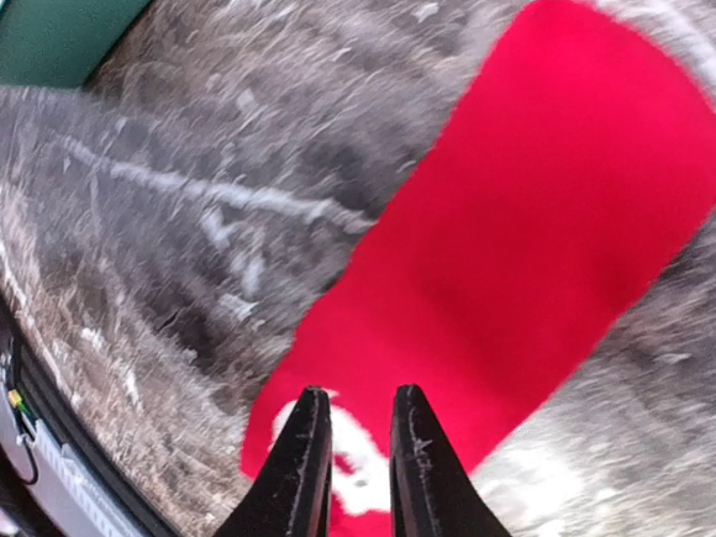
From the camera, how far is point (211, 362)?
Answer: 18.8 cm
So how far away from us is point (531, 374) in this picture?
Answer: 12.1 cm
I need to know: is point (33, 324) nearer the camera than point (164, 182) is? Reply YES or NO.
Answer: NO
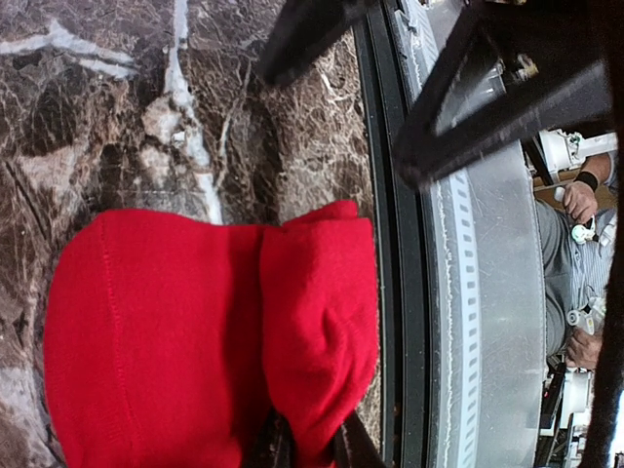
From the camera, how far is point (238, 406)?
Answer: 8.2 cm
So how far away from us is point (163, 398) in this picture?
Answer: 6.8 cm
I need to know: is point (140, 59) nearer the camera than point (447, 264) is? Reply YES or NO.
Answer: YES
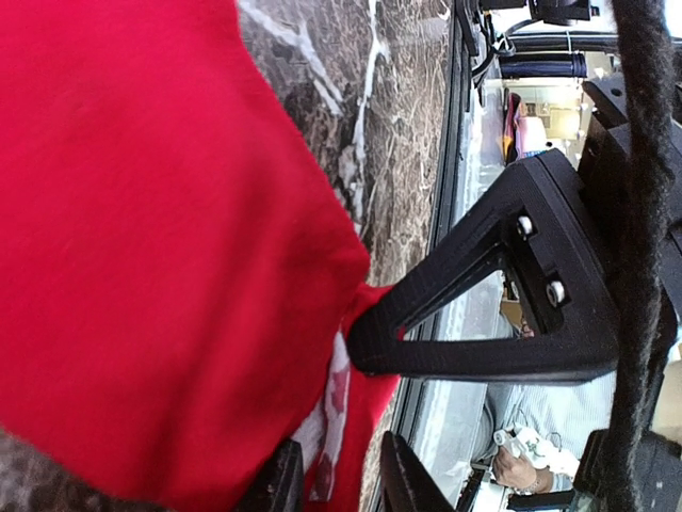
From the camera, how far is point (466, 178)?
Answer: 27.0 cm
So how far away from us is point (347, 116) in this picture?
Answer: 11.6 cm
I need to know: is point (531, 445) nearer the camera than point (470, 293) is? Reply YES or NO.
Answer: NO
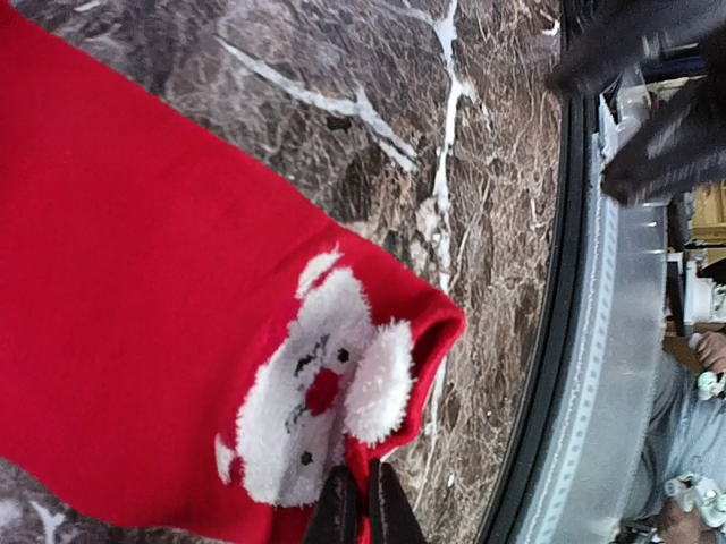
From the camera, how far is point (672, 436)?
Answer: 58.5 cm
So how far away from us is point (255, 380) in this picture?
Answer: 8.5 cm
I need to know: is point (608, 458) nearer the camera than point (588, 103) is? Reply YES or NO.
Answer: NO
